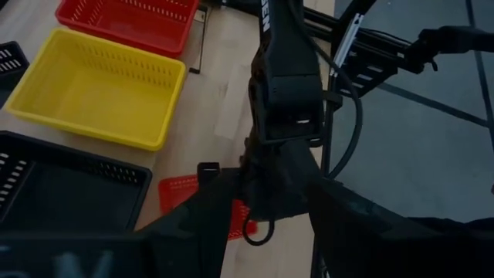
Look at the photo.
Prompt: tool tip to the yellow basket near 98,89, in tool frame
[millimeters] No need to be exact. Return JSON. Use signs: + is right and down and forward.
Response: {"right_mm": -210, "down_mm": -8, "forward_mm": 235}

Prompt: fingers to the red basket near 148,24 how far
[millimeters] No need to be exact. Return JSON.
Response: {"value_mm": 386}

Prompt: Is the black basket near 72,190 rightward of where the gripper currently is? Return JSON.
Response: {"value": false}

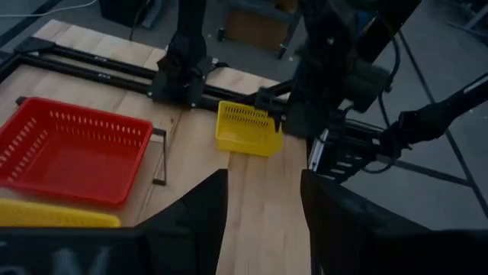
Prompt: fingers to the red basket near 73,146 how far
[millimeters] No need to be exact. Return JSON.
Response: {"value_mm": 340}

